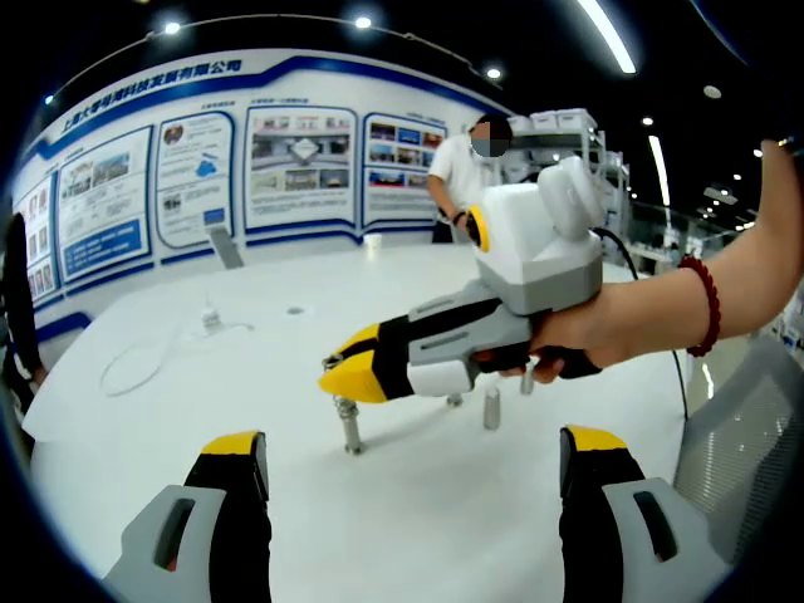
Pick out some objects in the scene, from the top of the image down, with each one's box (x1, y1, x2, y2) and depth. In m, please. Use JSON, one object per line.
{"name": "white storage box", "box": [554, 108, 597, 132], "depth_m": 1.501}
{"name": "white storage box", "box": [530, 111, 558, 131], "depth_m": 1.866}
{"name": "white storage box", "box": [508, 116, 533, 134], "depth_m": 2.041}
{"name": "white paper cup", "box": [363, 234, 382, 251], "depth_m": 0.983}

